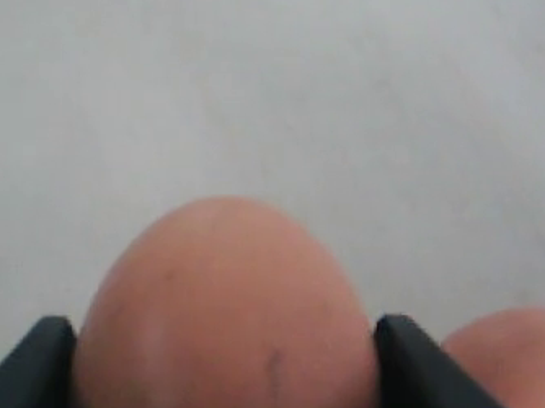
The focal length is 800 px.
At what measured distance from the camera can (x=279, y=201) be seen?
0.849 feet

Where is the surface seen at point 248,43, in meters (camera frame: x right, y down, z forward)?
(-0.009, -0.063, 0.314)

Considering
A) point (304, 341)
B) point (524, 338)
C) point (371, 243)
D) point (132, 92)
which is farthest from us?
point (132, 92)

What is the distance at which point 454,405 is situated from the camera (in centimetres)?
9.3

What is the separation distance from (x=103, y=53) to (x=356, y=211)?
0.12m

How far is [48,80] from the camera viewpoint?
0.961 ft

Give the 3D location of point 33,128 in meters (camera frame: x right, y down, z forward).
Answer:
(-0.083, -0.026, 0.276)

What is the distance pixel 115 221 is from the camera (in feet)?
0.82

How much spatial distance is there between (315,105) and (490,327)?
6.08 inches

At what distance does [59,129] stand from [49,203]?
3.4cm

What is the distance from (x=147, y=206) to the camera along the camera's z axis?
10.02 inches

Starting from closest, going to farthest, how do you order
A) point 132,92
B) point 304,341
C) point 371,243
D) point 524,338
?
point 304,341 < point 524,338 < point 371,243 < point 132,92

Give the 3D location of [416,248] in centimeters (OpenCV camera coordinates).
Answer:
(4.4, 1.3, 24.9)

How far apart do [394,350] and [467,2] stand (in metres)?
0.26

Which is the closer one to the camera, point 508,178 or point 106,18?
point 508,178

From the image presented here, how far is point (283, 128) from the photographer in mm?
282

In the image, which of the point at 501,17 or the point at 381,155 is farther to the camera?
the point at 501,17

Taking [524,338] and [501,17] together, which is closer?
[524,338]

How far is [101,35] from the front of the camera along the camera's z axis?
1.027 feet

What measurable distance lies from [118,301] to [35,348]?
13 mm

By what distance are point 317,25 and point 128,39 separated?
76 mm

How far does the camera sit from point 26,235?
0.24m

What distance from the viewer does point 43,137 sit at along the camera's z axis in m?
0.27
